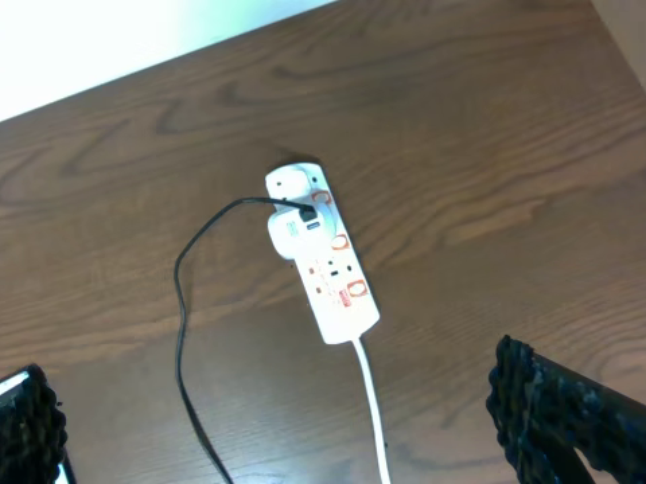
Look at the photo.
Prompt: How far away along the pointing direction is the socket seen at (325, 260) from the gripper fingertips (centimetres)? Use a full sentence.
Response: The forward offset of the socket seen at (325, 260) from the gripper's fingertips along the gripper's axis is 35.5 centimetres.

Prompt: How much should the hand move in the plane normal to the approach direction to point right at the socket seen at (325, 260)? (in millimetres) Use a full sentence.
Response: Aligning the claw with the socket seen at (325, 260) in the gripper frame takes 69 millimetres to the right and 147 millimetres down.

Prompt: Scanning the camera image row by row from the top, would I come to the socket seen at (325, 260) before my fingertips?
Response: Yes.

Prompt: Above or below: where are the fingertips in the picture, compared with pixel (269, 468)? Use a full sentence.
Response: In the picture, the fingertips are above pixel (269, 468).

